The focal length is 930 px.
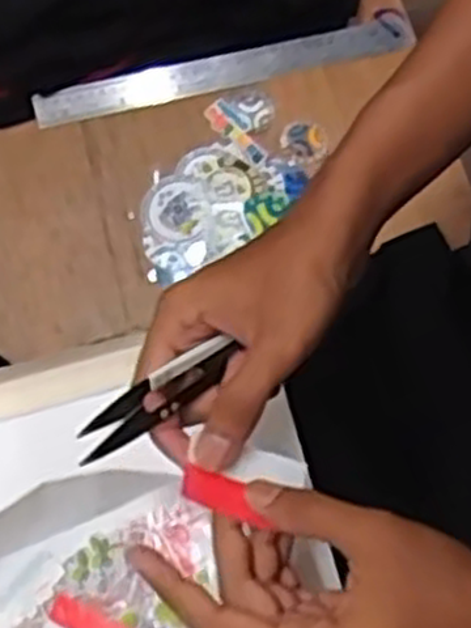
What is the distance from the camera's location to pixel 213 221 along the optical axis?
781mm

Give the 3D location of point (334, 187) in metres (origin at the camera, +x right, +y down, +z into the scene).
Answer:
(0.048, -0.061, 0.443)

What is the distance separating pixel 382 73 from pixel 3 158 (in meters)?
0.336

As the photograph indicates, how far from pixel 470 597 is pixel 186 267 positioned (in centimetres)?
44.1

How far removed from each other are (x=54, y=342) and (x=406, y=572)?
452 millimetres

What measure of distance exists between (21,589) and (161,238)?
31.6cm

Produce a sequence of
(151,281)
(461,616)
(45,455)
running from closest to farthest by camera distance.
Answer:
(461,616) < (45,455) < (151,281)

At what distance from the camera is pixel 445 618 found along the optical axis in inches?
15.12

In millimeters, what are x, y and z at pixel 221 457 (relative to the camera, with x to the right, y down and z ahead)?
(-5, 64, 427)

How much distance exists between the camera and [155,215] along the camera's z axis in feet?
2.576

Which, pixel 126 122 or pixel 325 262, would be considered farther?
pixel 126 122

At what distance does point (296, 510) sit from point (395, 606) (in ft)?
0.196

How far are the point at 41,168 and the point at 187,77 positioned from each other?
14.8 cm

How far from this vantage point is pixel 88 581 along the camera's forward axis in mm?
563

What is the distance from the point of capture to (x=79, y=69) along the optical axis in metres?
0.792

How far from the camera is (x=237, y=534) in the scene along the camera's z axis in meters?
0.430

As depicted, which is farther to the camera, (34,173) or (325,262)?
(34,173)

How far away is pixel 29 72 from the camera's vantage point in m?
0.784

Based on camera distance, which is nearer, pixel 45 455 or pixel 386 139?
pixel 386 139

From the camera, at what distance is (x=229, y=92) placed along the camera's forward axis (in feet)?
2.648

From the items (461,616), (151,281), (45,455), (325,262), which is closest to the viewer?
(461,616)

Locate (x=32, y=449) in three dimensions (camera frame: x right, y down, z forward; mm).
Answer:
(-124, 83, 594)

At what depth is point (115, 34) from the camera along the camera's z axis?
765mm
